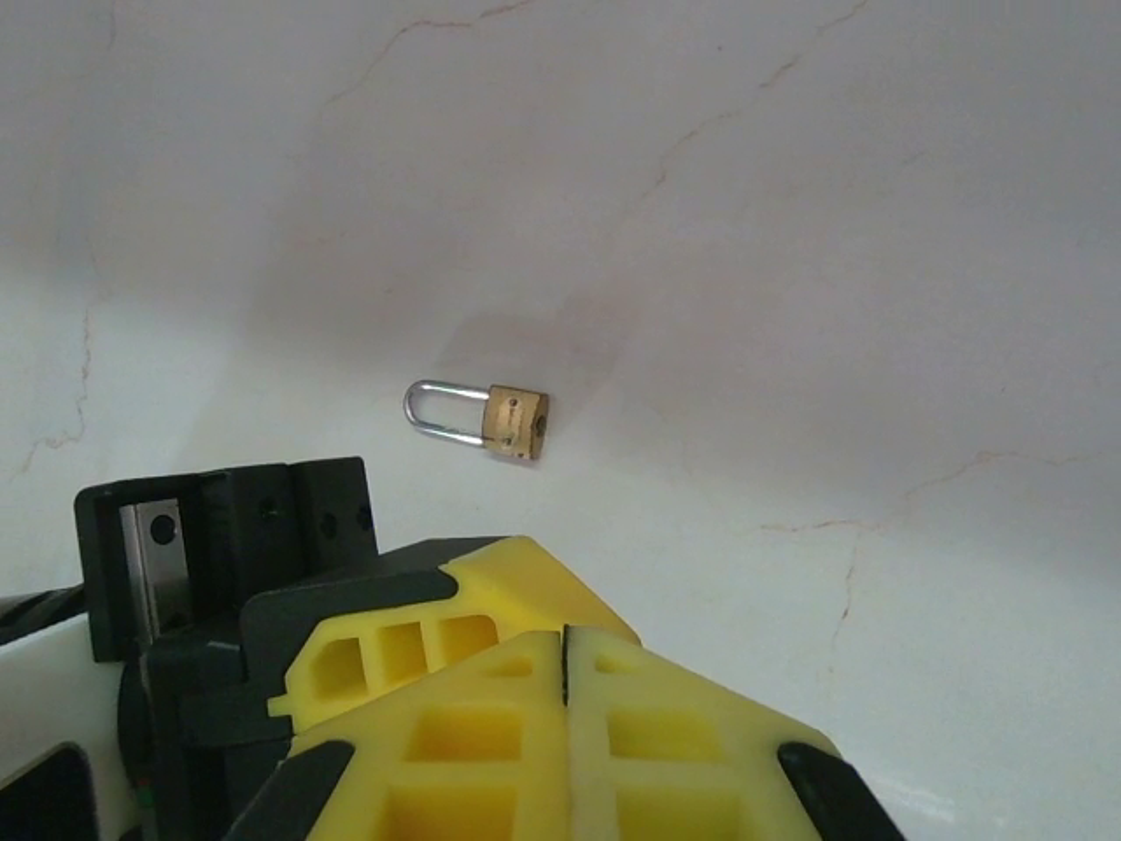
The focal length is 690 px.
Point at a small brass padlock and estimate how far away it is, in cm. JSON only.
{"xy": [515, 412], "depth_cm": 30.2}
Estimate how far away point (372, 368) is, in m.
0.347
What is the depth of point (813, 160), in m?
0.264
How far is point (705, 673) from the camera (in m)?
0.284
